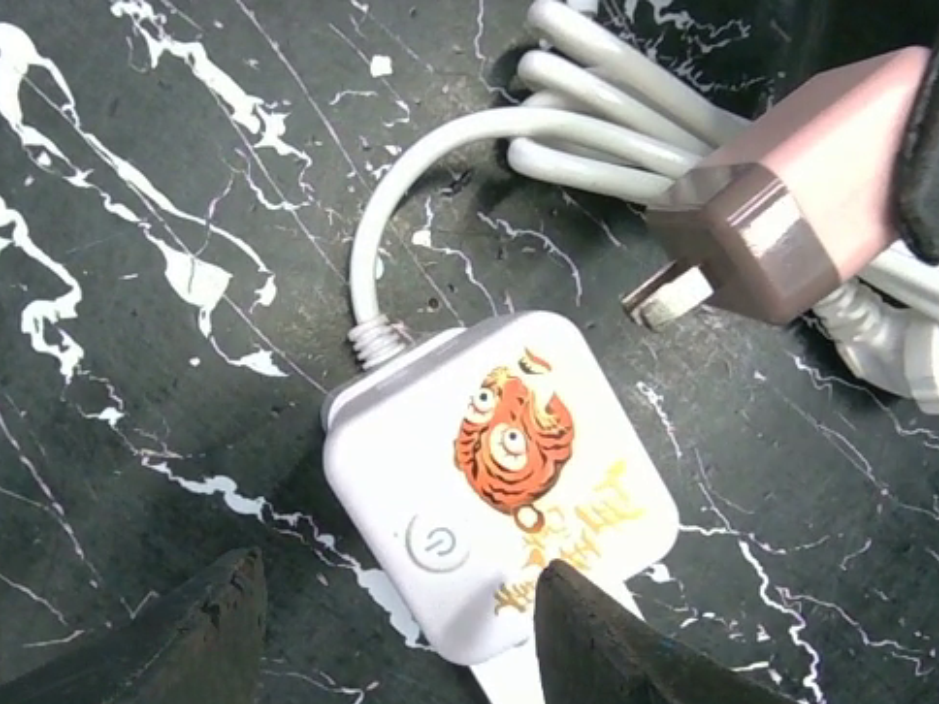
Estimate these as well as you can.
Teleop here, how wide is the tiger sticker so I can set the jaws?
2 centimeters.
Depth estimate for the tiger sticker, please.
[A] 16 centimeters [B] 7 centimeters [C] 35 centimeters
[A] 16 centimeters
